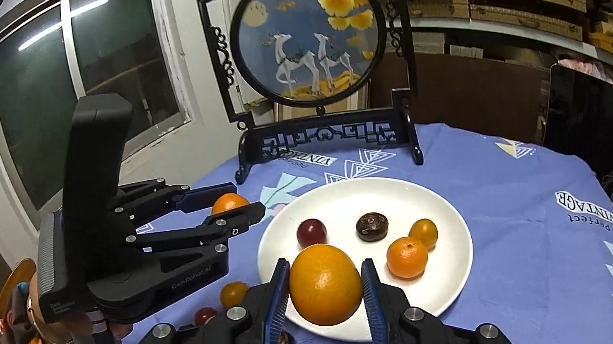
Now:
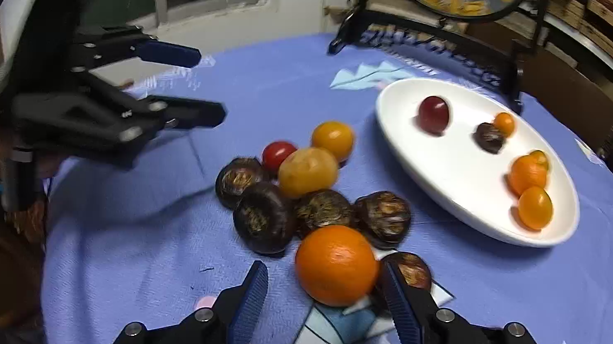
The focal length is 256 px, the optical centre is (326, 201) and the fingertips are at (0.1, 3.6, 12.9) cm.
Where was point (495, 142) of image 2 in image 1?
[375, 232]
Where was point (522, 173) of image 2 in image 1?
[396, 259]
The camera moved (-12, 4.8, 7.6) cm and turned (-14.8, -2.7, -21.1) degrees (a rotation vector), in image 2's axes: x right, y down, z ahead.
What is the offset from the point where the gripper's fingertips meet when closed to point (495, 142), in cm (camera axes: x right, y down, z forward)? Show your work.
In image 1: (375, 232)
Lens distortion: too large to triangulate
Depth by eye ~ 23.9 cm
Right of the camera ~ 19.3 cm
Down from the camera ~ -6.7 cm
From the fingertips = (right, down, depth) - fingertips = (19.3, -6.7, 23.9) - (0.1, 3.6, 12.9) = (19.2, -10.3, 11.0) cm
Would closing now pinch that exact spot? no
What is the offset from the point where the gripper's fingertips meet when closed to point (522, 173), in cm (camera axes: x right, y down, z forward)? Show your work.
In image 1: (396, 259)
Lens distortion: too large to triangulate
Depth by eye ~ 19.1 cm
Right of the camera ~ 18.9 cm
Down from the camera ~ -2.7 cm
From the fingertips = (right, down, depth) - fingertips = (18.9, -2.7, 19.1) - (0.1, 3.6, 12.9) = (18.8, -6.3, 6.2) cm
Would closing now pinch that exact spot? no
